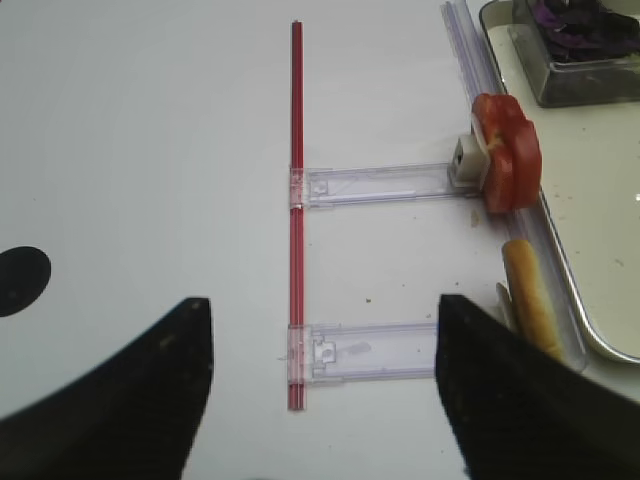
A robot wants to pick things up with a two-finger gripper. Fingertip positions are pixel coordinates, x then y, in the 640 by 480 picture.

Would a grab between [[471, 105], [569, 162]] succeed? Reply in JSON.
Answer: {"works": false, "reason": "slips"}

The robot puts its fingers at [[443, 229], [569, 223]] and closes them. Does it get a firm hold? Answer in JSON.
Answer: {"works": false, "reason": "misses"}

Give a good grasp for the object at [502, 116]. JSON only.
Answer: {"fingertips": [[455, 119], [552, 179]]}

